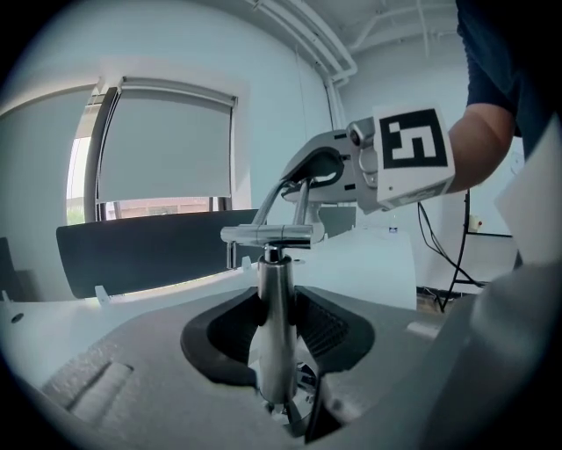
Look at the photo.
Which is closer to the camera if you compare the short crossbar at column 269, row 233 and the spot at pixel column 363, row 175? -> The short crossbar at column 269, row 233
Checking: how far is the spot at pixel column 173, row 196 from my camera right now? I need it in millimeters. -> 550 millimeters
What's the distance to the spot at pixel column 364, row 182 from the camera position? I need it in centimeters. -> 11.9 centimeters
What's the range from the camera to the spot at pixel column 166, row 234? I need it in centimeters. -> 35.2 centimeters
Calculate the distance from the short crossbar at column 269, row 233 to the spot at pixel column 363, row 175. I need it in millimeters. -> 111 millimeters
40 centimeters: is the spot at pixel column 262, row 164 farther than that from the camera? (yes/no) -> Yes
